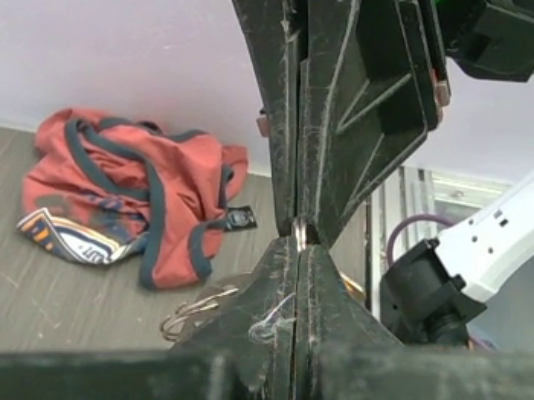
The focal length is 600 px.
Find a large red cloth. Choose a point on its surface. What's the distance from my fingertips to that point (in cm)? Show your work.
Where the fingertips would meet: at (293, 253), depth ≈ 14.9 cm
Large red cloth: at (116, 190), depth ≈ 69.8 cm
Forward = object depth - fingertip depth = 69.8 - 14.9 = 54.9 cm
Right of the fingertips ≈ -21.4 cm
Down from the fingertips ≈ -1.2 cm
Distance = √(forward² + right² + down²) = √(54.9² + (-21.4)² + (-1.2)²) = 58.9 cm
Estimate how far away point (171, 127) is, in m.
0.857
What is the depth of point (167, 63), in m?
0.786
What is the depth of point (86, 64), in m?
0.798
